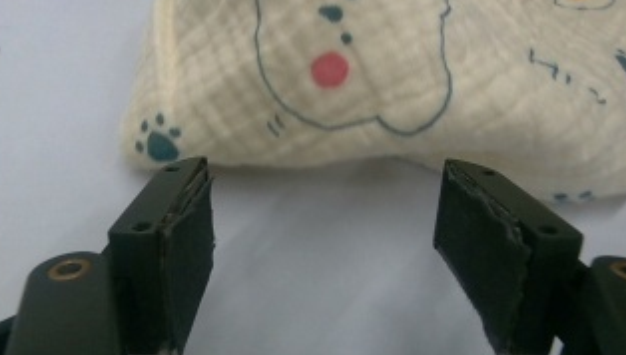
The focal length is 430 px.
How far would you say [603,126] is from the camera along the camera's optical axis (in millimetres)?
121

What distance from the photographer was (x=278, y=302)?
0.393 feet

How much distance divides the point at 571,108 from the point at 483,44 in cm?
3.0

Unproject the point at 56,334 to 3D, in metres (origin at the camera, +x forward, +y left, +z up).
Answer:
(0.056, 0.035, -0.021)

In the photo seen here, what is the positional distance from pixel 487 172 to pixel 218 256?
0.076 metres

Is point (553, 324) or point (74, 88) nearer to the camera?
point (553, 324)

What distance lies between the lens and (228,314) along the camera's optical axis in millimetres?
117

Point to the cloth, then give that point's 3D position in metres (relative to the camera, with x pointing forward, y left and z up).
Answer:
[433,62], at (0.105, -0.028, 0.027)

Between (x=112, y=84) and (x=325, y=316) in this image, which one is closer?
(x=325, y=316)

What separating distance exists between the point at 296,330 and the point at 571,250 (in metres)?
0.071

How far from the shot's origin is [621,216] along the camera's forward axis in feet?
0.467

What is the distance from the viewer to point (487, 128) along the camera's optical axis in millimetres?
100

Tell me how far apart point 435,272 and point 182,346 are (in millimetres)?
79

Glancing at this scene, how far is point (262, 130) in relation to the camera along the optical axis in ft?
0.377

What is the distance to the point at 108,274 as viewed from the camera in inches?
2.71

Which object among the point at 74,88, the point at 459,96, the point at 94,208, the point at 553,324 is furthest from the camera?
the point at 74,88

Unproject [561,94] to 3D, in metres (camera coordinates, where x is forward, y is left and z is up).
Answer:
(0.115, -0.064, 0.021)

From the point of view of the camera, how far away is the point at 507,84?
107 mm
